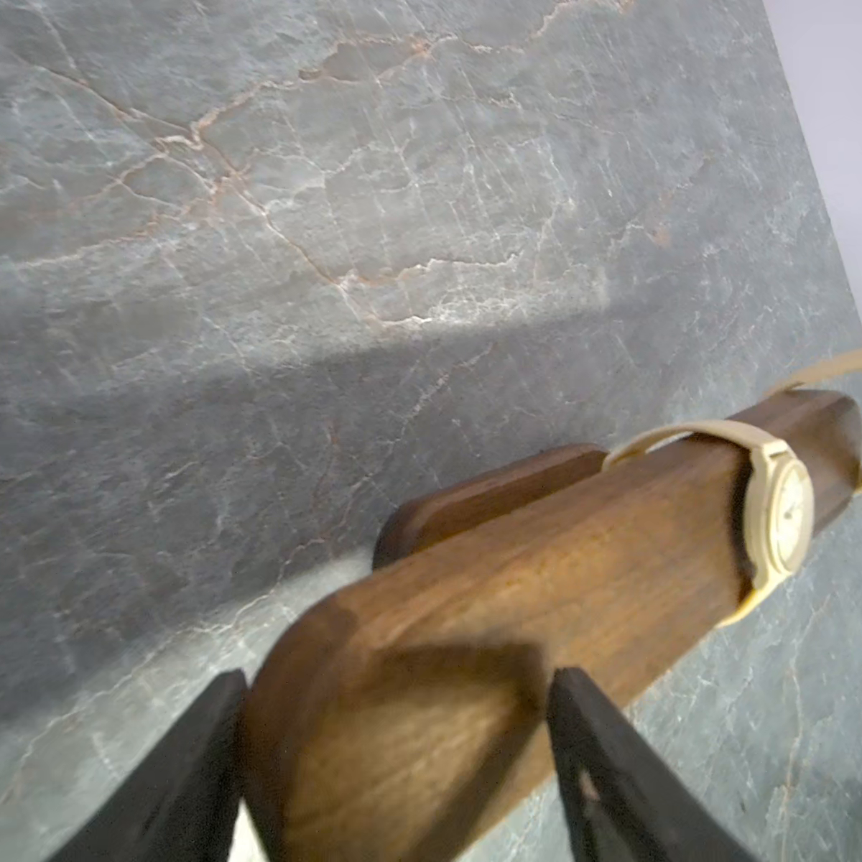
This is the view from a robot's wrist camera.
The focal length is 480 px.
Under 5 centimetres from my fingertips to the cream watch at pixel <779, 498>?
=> No.
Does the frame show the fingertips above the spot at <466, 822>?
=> Yes.
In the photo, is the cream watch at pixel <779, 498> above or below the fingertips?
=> Above.
